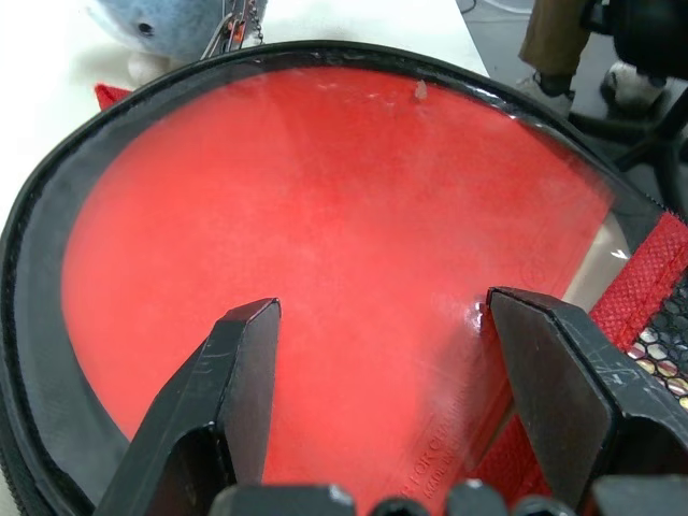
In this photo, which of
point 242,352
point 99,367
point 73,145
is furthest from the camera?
point 73,145

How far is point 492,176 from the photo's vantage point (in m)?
0.139

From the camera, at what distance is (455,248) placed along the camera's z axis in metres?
0.126

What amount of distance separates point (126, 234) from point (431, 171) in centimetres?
9.8

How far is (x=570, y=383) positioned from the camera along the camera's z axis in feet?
0.223

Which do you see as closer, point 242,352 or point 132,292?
point 242,352

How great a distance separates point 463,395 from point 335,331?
35 millimetres

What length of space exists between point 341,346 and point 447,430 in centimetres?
3.2

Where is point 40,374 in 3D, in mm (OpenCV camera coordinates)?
(-71, 27, 98)

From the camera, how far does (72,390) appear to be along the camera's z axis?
3.81 inches

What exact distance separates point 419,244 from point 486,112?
2.39 inches

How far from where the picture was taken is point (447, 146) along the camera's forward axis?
5.75 inches

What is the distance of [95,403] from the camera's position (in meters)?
0.096

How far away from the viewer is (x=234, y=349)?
0.072 m

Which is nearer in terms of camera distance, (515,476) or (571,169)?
(515,476)

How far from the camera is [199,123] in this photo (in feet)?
0.497

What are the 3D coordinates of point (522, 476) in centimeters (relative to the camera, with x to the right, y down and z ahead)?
(3.8, 4.7, 9.0)

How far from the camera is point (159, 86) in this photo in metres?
0.158

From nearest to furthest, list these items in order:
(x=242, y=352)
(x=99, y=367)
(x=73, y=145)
1. (x=242, y=352)
2. (x=99, y=367)
3. (x=73, y=145)

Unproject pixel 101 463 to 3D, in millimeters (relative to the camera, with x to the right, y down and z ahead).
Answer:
(-52, 43, 89)

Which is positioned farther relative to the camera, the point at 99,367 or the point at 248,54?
the point at 248,54

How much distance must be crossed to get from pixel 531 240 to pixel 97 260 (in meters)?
0.126

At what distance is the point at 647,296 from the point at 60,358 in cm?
14.4
